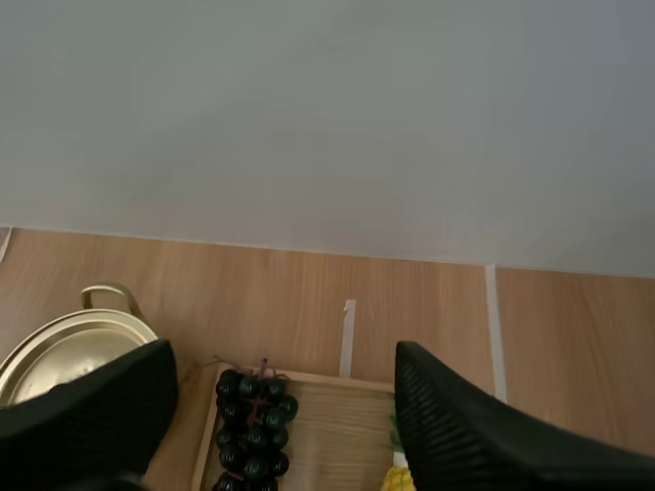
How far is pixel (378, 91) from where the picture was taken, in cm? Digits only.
26.4
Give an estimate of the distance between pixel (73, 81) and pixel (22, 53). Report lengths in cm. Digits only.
3.0
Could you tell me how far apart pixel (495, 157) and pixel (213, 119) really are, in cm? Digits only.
22.1
